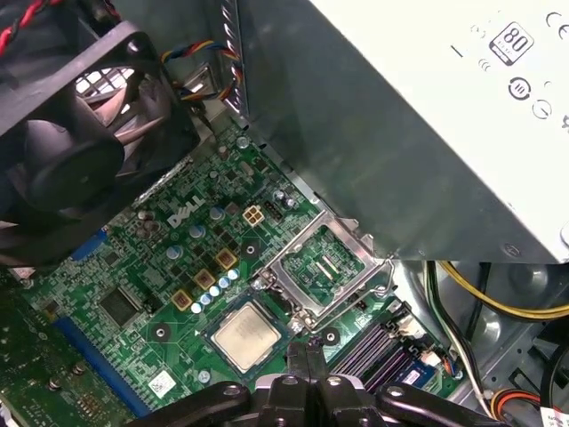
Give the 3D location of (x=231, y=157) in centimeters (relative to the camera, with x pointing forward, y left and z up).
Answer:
(23.2, 3.4, 4.0)

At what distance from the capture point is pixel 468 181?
0.097 metres

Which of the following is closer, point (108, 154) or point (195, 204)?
point (108, 154)

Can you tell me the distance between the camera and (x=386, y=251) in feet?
0.678

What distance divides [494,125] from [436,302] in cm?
15.7

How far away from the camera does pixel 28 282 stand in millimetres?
212

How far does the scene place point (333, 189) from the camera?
0.201 meters

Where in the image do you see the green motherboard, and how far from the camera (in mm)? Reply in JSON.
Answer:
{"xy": [132, 267], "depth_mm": 220}

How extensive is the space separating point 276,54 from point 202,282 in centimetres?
13.7

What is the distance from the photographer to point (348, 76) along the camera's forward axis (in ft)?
0.350

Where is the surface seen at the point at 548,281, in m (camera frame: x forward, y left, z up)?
(0.248, -0.188, -0.045)

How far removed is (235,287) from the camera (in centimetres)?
22.2

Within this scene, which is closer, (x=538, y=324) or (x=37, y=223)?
(x=37, y=223)

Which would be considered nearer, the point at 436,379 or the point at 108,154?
the point at 108,154

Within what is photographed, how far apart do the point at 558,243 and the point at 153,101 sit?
153 millimetres

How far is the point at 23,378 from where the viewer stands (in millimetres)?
155

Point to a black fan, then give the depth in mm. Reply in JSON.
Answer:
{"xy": [71, 132], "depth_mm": 114}

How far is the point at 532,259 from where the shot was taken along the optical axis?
0.325ft

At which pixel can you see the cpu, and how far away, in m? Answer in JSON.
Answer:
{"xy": [247, 335], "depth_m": 0.215}

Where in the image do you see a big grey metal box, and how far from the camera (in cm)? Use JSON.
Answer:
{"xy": [427, 116], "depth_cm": 9.3}

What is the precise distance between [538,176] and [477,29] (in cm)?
4.3
